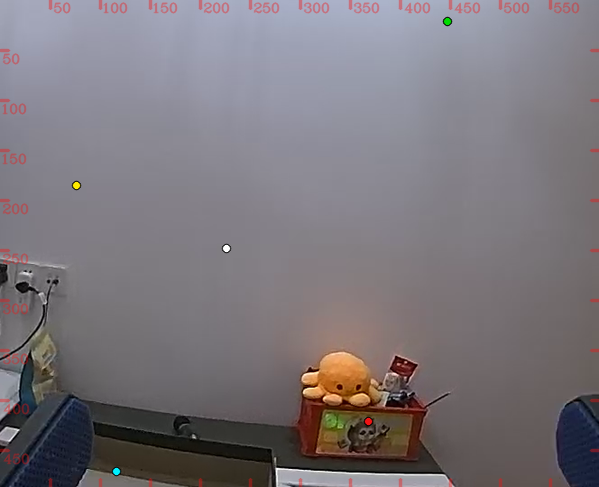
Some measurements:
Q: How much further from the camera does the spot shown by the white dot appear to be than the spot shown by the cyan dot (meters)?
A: 0.97 m
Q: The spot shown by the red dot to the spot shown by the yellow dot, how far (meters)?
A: 1.05 m
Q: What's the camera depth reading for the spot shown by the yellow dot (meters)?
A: 1.52 m
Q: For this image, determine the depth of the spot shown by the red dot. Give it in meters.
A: 1.43 m
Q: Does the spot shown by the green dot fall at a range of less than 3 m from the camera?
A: yep
